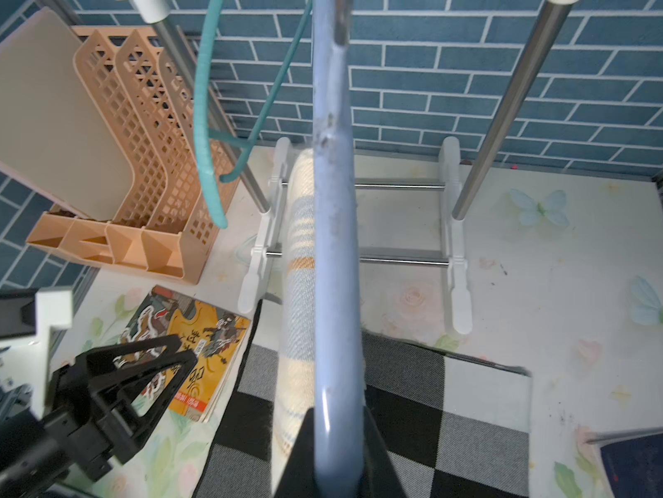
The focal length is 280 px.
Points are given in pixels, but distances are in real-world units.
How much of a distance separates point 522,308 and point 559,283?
3.37 inches

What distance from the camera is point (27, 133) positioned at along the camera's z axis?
446mm

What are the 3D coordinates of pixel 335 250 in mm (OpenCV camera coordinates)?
(1, 1, 67)

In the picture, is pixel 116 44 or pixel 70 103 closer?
pixel 70 103

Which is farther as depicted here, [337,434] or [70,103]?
[70,103]

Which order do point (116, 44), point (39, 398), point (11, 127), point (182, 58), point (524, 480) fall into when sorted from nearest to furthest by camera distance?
point (39, 398) → point (182, 58) → point (524, 480) → point (11, 127) → point (116, 44)

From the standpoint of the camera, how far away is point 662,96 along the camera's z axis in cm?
46.8

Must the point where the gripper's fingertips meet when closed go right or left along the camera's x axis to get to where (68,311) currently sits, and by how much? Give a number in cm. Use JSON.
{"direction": "left", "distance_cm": 21.0}

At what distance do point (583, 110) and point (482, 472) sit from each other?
592 millimetres

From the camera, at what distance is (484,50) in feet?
1.535

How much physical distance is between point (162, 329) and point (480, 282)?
602 millimetres

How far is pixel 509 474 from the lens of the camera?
15.04 inches

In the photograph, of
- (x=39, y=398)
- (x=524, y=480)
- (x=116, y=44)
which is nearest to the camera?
(x=39, y=398)

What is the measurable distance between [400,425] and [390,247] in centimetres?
29.2

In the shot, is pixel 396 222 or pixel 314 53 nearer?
pixel 314 53

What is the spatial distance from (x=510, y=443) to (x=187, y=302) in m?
0.587

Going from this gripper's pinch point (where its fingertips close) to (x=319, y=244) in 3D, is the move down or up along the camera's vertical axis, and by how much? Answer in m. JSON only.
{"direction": "up", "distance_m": 0.055}

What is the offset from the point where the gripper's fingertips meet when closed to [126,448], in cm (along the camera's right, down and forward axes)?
(-16.9, 9.9, 13.0)

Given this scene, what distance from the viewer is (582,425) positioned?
16.13 inches

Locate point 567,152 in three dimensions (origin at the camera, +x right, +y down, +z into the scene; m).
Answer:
(0.491, -0.187, 0.591)

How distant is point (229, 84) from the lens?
0.629 metres

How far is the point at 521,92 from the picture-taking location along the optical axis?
0.302 m

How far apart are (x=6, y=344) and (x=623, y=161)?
0.952 metres

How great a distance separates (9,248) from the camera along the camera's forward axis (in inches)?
20.44

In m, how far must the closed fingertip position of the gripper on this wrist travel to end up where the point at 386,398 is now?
0.397

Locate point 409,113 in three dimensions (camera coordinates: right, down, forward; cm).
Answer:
(16.4, -26.3, 59.5)

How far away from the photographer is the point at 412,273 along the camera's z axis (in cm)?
53.9
